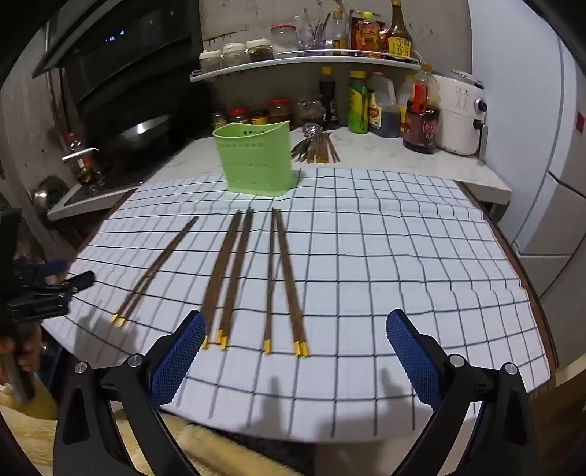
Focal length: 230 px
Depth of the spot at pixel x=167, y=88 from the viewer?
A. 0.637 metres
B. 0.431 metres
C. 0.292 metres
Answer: A
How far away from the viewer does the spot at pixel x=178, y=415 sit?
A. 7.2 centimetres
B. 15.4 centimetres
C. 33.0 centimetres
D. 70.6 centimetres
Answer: B
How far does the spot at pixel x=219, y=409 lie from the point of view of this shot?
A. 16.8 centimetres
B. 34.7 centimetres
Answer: A
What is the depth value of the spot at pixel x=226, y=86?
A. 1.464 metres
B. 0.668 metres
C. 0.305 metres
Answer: B
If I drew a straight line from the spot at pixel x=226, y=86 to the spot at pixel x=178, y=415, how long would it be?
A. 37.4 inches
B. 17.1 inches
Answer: A
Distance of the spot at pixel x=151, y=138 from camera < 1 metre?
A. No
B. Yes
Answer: B
